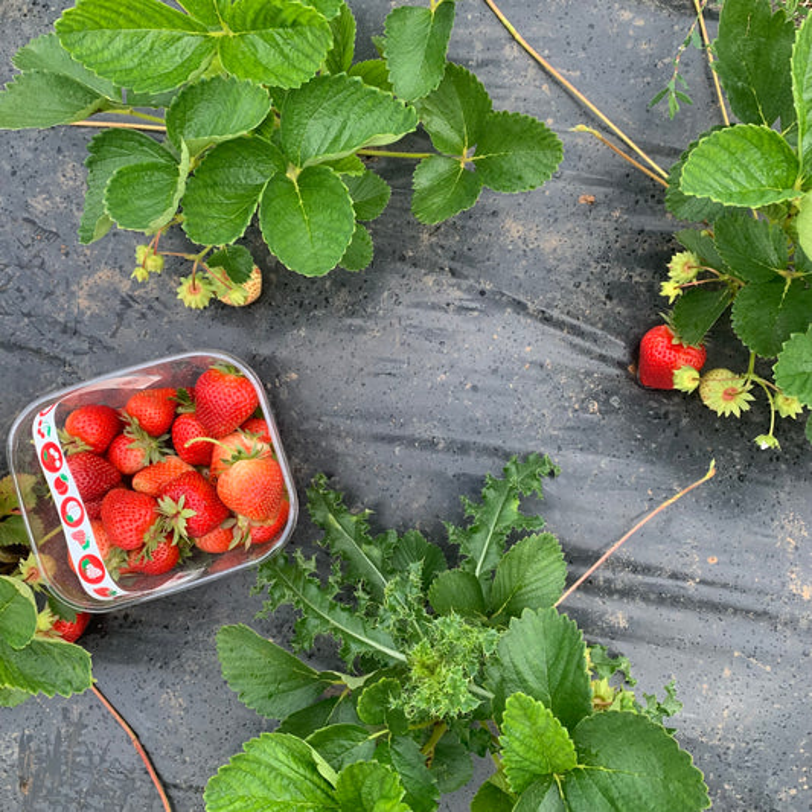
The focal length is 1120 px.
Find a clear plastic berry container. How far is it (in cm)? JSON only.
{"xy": [78, 521], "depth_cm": 69.2}
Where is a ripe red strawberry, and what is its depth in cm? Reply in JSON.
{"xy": [224, 399], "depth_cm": 71.0}
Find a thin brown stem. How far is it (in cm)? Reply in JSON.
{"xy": [634, 532], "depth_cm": 75.8}
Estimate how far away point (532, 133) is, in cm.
66.5
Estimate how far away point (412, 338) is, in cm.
76.2
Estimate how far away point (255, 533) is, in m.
0.726
